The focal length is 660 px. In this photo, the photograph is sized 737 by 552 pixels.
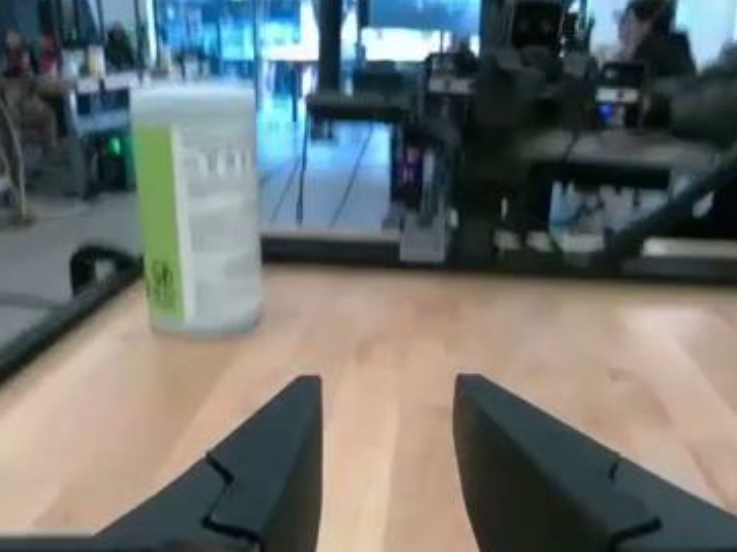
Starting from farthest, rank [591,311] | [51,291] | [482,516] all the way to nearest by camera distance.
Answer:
[51,291] → [591,311] → [482,516]

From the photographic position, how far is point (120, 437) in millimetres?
424

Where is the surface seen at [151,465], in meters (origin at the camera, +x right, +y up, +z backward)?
(-0.134, -0.117, -0.396)

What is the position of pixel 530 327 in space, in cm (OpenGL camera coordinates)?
(14.6, -4.7, -60.8)

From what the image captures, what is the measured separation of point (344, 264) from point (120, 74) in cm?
466.9

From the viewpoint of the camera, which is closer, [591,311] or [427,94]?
[427,94]

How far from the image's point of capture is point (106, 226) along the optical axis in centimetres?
395.5

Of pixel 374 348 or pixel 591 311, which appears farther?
pixel 591 311

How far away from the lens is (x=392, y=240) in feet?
2.657

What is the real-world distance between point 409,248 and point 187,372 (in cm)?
34.1

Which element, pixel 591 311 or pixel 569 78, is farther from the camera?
pixel 591 311

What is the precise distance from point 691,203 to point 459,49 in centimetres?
31.6

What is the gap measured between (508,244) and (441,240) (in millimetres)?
78

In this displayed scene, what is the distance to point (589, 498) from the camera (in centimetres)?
6.6

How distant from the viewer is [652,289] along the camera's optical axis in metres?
0.713

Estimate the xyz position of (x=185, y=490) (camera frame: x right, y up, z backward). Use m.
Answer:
(-0.019, -0.022, -0.065)

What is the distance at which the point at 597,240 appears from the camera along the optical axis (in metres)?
0.761

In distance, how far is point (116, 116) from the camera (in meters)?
4.693

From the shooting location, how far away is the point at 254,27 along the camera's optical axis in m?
4.855

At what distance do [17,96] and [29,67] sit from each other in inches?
10.69

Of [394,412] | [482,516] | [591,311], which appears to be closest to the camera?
[482,516]

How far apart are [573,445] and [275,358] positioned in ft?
1.562

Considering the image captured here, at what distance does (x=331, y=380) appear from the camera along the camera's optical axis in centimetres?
50.6
